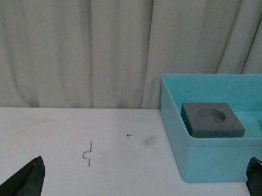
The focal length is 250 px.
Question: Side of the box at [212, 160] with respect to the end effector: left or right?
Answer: right

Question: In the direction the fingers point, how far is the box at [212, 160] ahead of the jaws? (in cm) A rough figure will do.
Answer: 22

